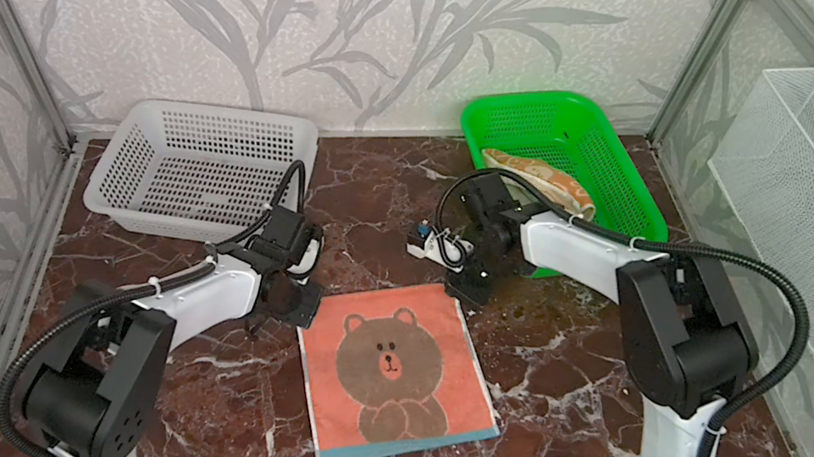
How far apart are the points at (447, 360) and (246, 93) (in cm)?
62.6
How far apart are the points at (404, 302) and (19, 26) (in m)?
0.792
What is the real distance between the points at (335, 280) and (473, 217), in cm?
28.0
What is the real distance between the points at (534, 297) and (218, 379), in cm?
51.4
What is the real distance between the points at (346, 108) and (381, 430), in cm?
62.1
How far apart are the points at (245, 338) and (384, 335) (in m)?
0.215
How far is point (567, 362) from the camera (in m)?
0.942
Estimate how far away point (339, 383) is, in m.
0.912
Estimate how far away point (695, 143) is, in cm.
117.9
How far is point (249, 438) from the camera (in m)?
0.869
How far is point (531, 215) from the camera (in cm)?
74.3
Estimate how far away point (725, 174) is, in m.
0.915
